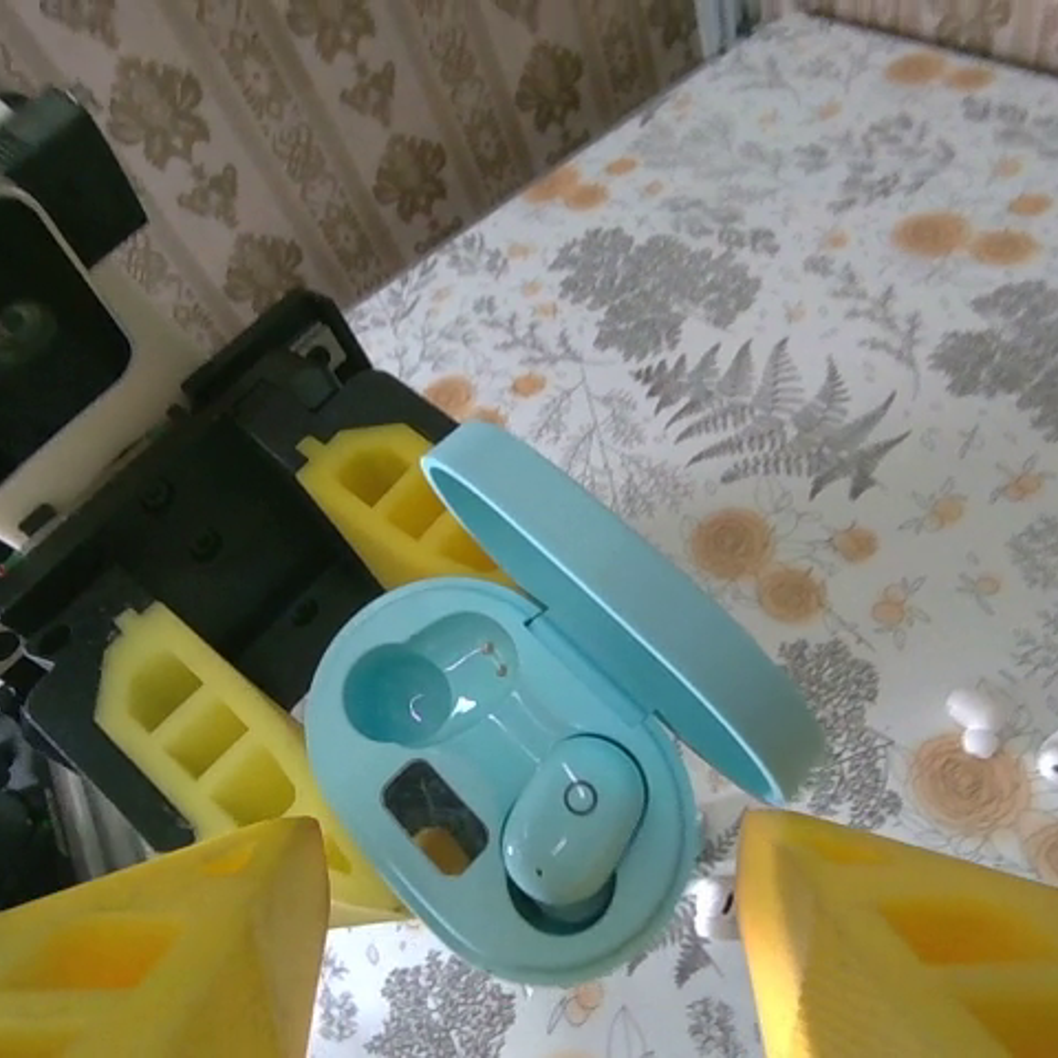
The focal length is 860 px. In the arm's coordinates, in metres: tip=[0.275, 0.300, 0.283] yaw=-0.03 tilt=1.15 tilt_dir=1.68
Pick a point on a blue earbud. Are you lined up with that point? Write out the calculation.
Blue earbud: at (571, 825)
Where the gripper would land if lowered vertically: (568, 894)
Error right in the picture ≈ 0.001 m
Error up in the picture ≈ 0.008 m
Picture right, in the arm's axes = (cos(yaw), sin(yaw)) = (cos(-0.03), sin(-0.03)) = (1.000, -0.030)
Picture up, in the arm's axes = (-sin(yaw), cos(yaw)) = (0.030, 1.000)
Move = error right × picture right + error up × picture up = 0.001 × (1.000, -0.030) + 0.008 × (0.030, 1.000) = (0.001, 0.008) m
Target = tip + move = (0.275, 0.300) + (0.001, 0.008) = (0.276, 0.308) m
Length of the move = √(0.001² + 0.008²) = 0.008 m
Lined up (within 0.02 m)? 0.008 < 0.02, so yes
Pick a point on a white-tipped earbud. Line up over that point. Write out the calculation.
White-tipped earbud: at (973, 710)
Where the gripper would land if lowered vertically: (568, 894)
Error right in the picture ≈ 0.105 m
Error up in the picture ≈ 0.122 m
Picture right, in the arm's axes = (cos(yaw), sin(yaw)) = (cos(-0.03), sin(-0.03)) = (1.000, -0.030)
Picture up, in the arm's axes = (-sin(yaw), cos(yaw)) = (0.030, 1.000)
Move = error right × picture right + error up × picture up = 0.105 × (1.000, -0.030) + 0.122 × (0.030, 1.000) = (0.109, 0.119) m
Target = tip + move = (0.275, 0.300) + (0.109, 0.119) = (0.384, 0.419) m
Length of the move = √(0.109² + 0.119²) = 0.161 m
Already lined up (within 0.02 m)? 0.161 ≥ 0.02, so no
